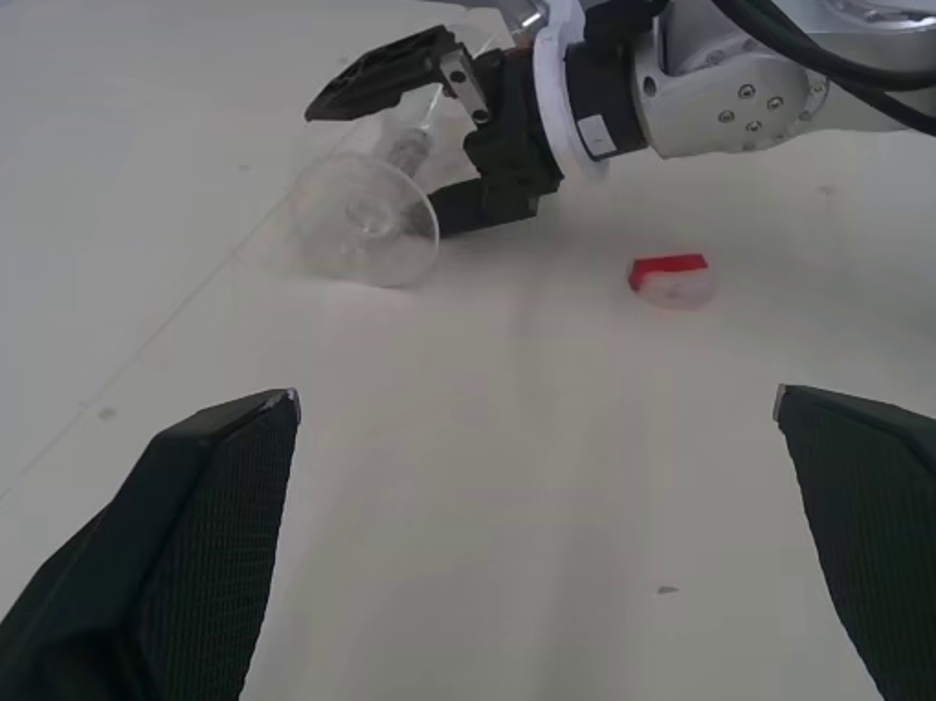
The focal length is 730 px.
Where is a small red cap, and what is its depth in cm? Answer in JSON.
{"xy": [668, 278], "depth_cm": 34.4}
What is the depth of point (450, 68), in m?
0.281
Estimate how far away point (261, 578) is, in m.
0.086
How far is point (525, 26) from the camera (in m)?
0.295
